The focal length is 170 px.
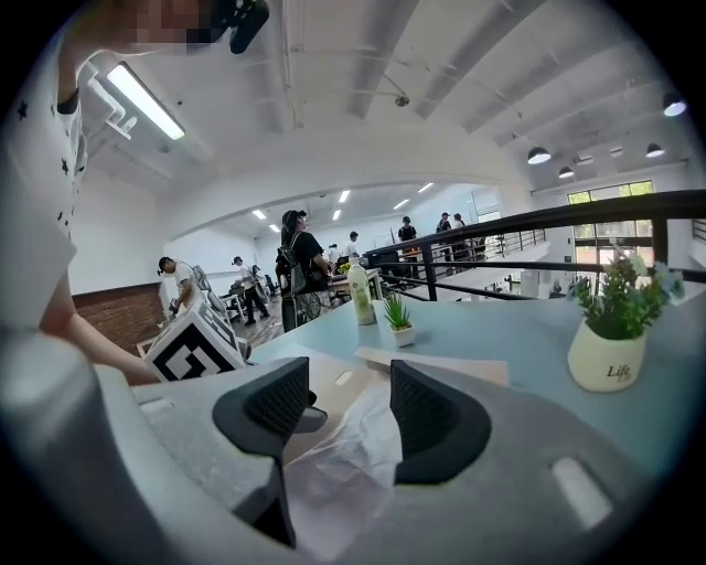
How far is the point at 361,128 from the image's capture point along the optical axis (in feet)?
8.340

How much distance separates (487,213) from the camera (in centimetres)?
427.1

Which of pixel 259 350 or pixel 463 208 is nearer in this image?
pixel 259 350

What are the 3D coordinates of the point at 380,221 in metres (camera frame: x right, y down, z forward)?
(0.948, -1.875, 5.058)

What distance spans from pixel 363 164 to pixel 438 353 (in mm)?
3171

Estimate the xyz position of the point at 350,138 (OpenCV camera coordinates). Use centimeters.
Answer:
(0.6, -260.7, 252.0)

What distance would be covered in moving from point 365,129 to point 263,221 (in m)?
3.817

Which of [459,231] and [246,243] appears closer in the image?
[459,231]

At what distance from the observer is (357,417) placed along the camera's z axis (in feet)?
0.659

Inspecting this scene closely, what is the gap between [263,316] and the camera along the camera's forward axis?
4.173m

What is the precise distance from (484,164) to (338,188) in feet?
13.100

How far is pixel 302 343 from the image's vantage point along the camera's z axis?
49.6 centimetres

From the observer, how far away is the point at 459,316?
414 mm

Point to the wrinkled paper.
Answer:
(346,452)

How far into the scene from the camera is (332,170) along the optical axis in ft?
8.237

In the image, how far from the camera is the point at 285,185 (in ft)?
7.866

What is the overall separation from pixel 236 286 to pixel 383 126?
204.10 inches

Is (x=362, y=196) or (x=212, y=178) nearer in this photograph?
(x=212, y=178)
